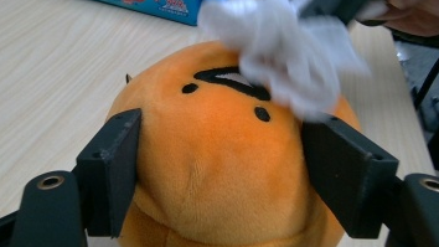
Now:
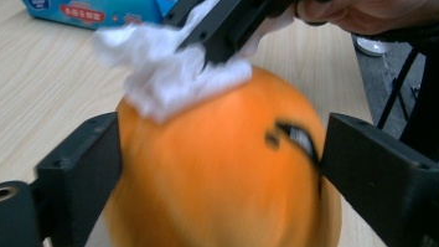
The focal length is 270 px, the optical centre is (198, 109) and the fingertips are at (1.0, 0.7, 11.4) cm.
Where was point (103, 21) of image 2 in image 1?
[144, 1]
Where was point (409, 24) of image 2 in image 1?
out of view
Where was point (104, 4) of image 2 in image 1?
out of view
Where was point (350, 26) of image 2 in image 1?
[407, 27]
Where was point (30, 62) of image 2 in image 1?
[72, 36]
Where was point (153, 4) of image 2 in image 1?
out of view
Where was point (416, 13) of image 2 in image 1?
out of view
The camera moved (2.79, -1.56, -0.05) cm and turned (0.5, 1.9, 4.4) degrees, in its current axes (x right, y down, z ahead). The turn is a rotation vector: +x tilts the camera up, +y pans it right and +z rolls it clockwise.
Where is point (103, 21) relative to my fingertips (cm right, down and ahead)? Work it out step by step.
In image 1: (144, 1)
Lens distortion: small
With the camera's turn undone = (144, 1) rotated by (-0.5, -1.9, -4.4) degrees = (127, 8)
Disparity in x = 127 − 103 = 24 px
Pixels from centre = 127 − 198 = -71 px
Depth = (focal length × move right − pixels from centre × move ahead) / disparity = (270 × 2.79 − (-71) × (-0.05)) / 24 = (753.3 − 3.55) / 24 = 749.75 / 24 = 31.2 cm
Right of the camera = (x − centre x) × depth / focal length = (103 − 198) × 31.2 / 270 = -11.0 cm
Down from the camera = (y − centre y) × depth / focal length = (21 − 109) × 31.2 / 270 = -10.2 cm
Offset = (right, down, depth) − fingertips = (-11.0, -10.2, 31.2) − (1.0, 0.7, 11.4) = (-12.0, -10.9, 19.8) cm
Is that point where the fingertips would close? no
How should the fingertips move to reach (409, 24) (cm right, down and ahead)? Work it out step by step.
In image 1: out of view, so can't triangulate
Depth ≈ 19.7 cm
Right of the camera ≈ 15.6 cm
Down from the camera ≈ -6.3 cm
Offset = (right, down, depth) − fingertips = (15.6, -6.3, 19.7) − (1.0, 0.7, 11.4) = (14.6, -7.0, 8.3) cm
Is that point where the fingertips would close? no
